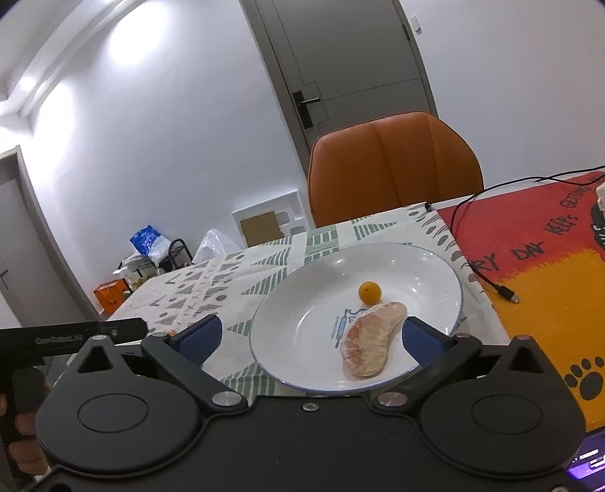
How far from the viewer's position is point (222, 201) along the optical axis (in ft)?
5.886

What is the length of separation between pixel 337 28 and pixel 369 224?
4.798ft

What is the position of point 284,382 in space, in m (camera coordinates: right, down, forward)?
(-0.020, 0.100, 0.198)

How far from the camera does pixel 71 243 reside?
80.64 inches

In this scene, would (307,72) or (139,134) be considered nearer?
(307,72)

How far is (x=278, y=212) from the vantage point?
1775 mm

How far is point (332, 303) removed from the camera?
32.1 centimetres

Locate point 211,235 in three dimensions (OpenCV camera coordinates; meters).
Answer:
(-0.630, -0.094, 1.726)

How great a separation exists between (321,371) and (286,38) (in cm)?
172.9

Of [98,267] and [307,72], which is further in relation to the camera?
[98,267]

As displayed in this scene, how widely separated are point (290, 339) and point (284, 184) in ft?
5.005

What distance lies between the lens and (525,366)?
0.064m

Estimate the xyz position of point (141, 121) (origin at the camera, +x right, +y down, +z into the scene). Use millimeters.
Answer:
(-1181, -896, 1563)

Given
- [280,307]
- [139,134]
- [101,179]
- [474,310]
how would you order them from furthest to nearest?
[101,179], [139,134], [280,307], [474,310]

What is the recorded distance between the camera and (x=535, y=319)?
0.646ft

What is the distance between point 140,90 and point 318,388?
2114 millimetres

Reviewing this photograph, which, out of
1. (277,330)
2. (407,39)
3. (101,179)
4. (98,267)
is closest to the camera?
(277,330)

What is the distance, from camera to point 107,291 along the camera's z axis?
2.061 meters

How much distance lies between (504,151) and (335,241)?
0.928m

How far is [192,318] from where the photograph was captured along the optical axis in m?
0.385

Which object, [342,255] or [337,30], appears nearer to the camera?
[342,255]

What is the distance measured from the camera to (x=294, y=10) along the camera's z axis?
1.220 metres

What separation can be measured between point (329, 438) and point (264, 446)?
0.041 ft
